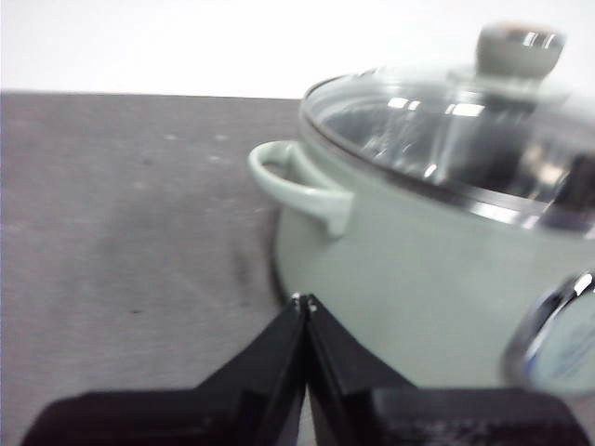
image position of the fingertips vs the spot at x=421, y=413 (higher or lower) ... Higher
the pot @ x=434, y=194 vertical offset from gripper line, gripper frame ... 1.9cm up
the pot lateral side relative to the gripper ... Right
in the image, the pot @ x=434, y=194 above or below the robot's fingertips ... Above
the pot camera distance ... 18.3cm
